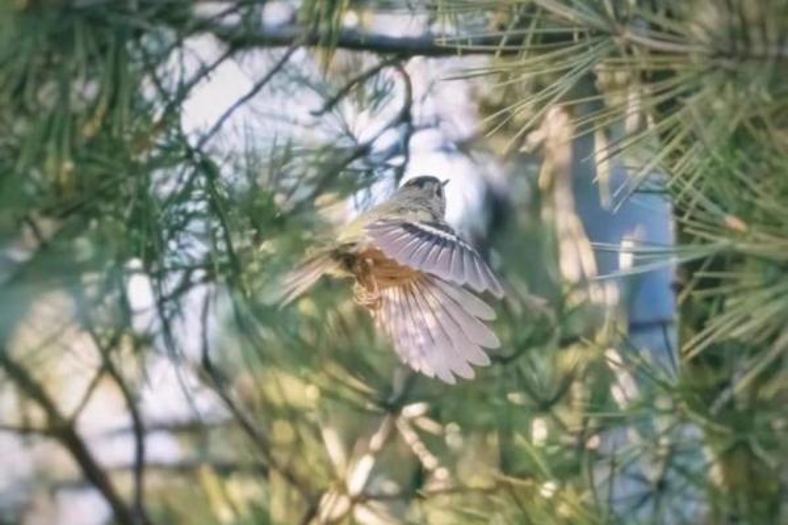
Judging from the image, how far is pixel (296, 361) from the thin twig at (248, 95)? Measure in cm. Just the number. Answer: 14.6
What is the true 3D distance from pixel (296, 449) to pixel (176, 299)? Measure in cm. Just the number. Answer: 17.0
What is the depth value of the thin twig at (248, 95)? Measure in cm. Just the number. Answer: 101.7
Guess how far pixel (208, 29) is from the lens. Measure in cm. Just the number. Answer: 105.4
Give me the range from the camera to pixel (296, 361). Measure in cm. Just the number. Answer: 111.9
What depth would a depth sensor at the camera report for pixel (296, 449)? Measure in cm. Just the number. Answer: 120.1
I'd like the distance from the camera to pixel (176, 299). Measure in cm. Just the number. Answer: 105.0
